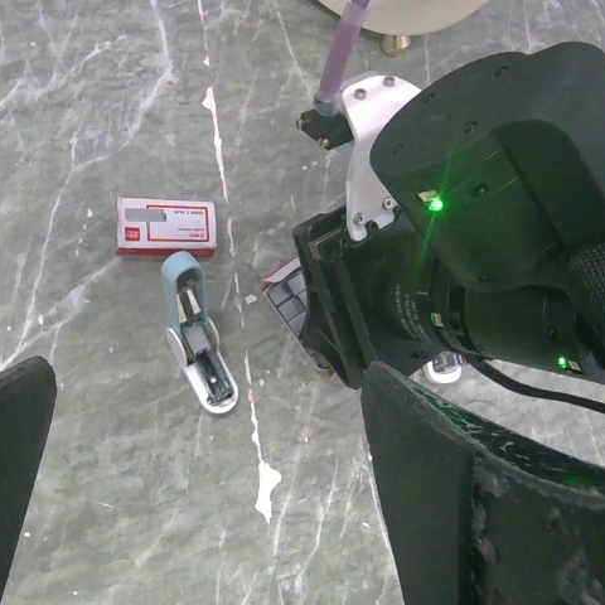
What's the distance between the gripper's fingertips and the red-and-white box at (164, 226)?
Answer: It measures 24.1 cm.
